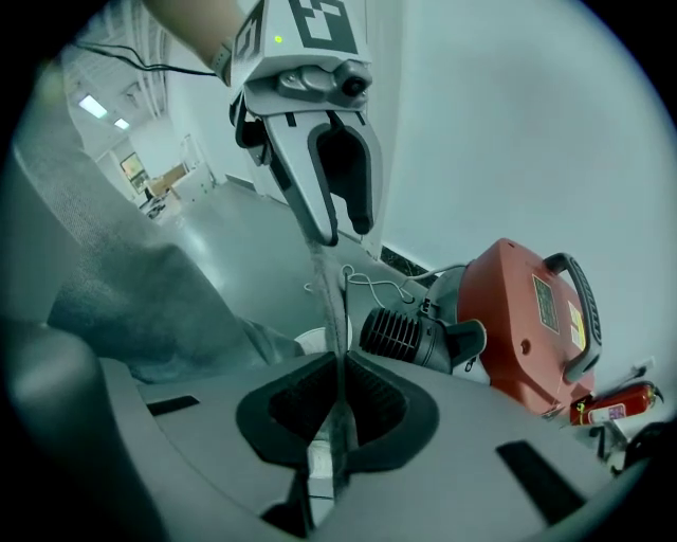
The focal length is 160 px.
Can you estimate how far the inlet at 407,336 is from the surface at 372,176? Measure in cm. roughly 15.9 centimeters
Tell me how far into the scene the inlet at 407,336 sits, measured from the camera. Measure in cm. It's 14.6 centimeters away.
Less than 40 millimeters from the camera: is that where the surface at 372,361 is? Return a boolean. false
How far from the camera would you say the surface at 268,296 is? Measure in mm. It's roughly 628 millimeters from the lens.
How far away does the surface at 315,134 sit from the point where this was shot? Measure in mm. Close to 98 millimeters.
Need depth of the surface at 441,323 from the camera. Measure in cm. Approximately 15.2 centimeters.
